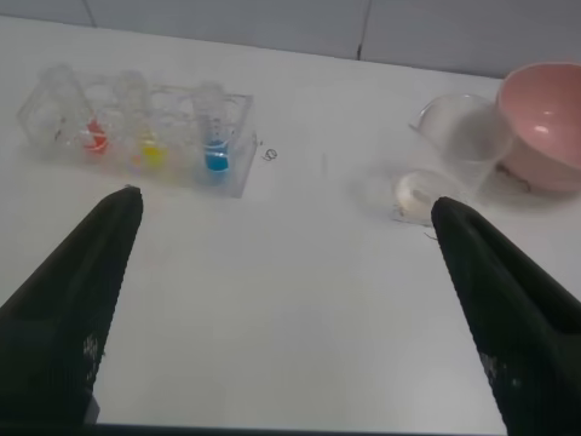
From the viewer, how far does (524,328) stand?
8.3cm

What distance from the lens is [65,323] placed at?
0.071 m

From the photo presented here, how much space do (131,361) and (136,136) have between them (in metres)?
0.225

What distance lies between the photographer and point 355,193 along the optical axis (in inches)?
17.23

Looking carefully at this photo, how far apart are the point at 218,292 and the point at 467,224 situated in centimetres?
29.6

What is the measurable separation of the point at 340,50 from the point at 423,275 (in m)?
0.330

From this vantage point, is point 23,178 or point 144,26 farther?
point 144,26

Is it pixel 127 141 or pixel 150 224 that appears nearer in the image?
pixel 150 224

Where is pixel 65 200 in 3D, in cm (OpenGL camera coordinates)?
(-25.0, 2.0, -41.5)

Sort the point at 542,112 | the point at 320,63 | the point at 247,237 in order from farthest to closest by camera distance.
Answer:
1. the point at 320,63
2. the point at 542,112
3. the point at 247,237

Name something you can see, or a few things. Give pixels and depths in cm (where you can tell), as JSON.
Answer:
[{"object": "yellow tube", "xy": [153, 151], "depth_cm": 40.6}, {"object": "beaker", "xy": [464, 135]}, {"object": "red tube", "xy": [96, 138], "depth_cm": 42.4}]

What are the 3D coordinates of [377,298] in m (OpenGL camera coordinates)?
(0.080, -0.076, -0.377)

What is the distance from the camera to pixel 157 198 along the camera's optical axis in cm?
42.2

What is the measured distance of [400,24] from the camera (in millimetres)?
504

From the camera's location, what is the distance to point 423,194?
43.8cm

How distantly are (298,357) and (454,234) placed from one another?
0.264 metres

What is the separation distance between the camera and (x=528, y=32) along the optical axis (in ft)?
1.604

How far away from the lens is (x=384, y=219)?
422 mm
